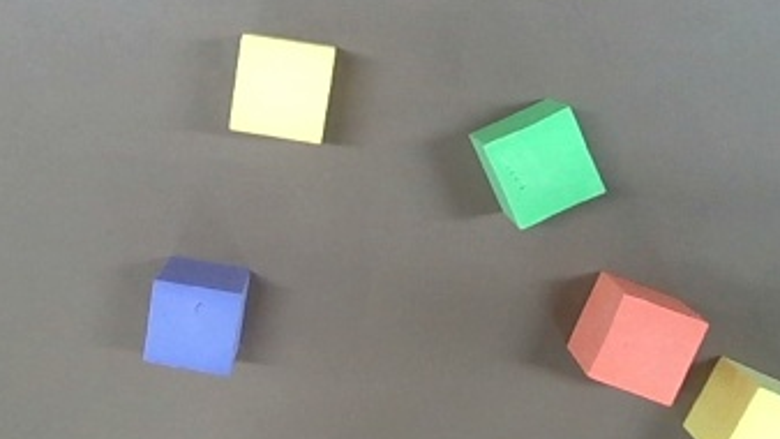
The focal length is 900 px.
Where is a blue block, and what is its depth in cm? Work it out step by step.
Pixel: (197, 313)
Endpoints: (187, 369), (205, 262)
Apparent span = √((205 - 187)² + (369 - 262)²) = 109 px
Physical span ≈ 7.6 cm
Depth = focal length · physical span / apparent span = 900 · 7.6 / 109 = 62.8 cm
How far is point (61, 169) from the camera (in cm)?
65.1
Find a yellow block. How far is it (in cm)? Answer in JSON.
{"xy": [760, 428], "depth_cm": 59.3}
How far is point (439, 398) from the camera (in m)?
0.665
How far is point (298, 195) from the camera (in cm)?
64.6
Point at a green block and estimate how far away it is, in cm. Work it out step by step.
Pixel: (534, 155)
Endpoints: (516, 114), (560, 211)
Apparent span = √((560 - 516)² + (211 - 114)²) = 107 px
Physical span ≈ 6.9 cm
Depth = focal length · physical span / apparent span = 900 · 6.9 / 107 = 58.0 cm
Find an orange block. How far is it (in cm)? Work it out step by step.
Pixel: (638, 340)
Endpoints: (615, 386), (657, 291)
Apparent span = √((657 - 615)² + (386 - 291)²) = 104 px
Physical span ≈ 6.9 cm
Depth = focal length · physical span / apparent span = 900 · 6.9 / 104 = 59.7 cm
